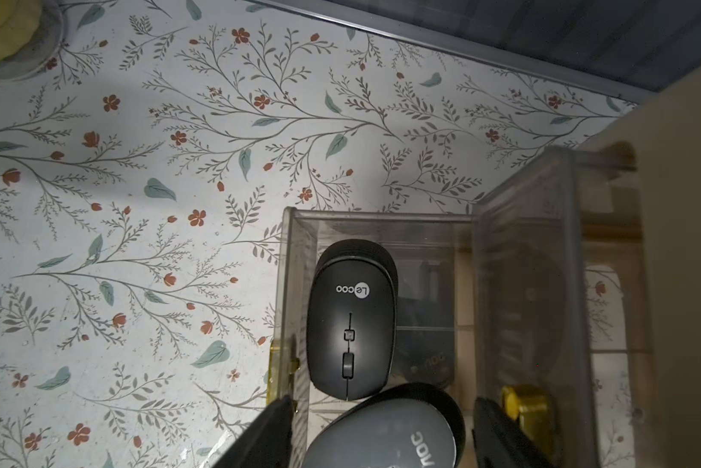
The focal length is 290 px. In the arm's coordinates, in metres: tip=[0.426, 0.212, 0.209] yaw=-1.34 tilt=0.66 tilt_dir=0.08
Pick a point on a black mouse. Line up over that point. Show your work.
Black mouse: at (351, 307)
Spot straight below the gripper: (364, 346)
Gap right in the picture ≈ -0.014 m
Gap up in the picture ≈ 0.034 m
Picture right, in the arm's axes = (cos(yaw), sin(yaw)) = (cos(-1.34), sin(-1.34)) = (0.229, -0.973)
Picture up, in the arm's axes = (-sin(yaw), cos(yaw)) = (0.973, 0.229)
Move = gap right × picture right + gap up × picture up = -0.014 × (0.229, -0.973) + 0.034 × (0.973, 0.229) = (0.030, 0.021) m
Target = tip + move = (0.426, 0.212) + (0.030, 0.021) = (0.456, 0.233) m
Distance to move = √(0.030² + 0.021²) = 0.037 m
Lined up before the move (within 0.02 m)? 0.037 ≥ 0.02, so no
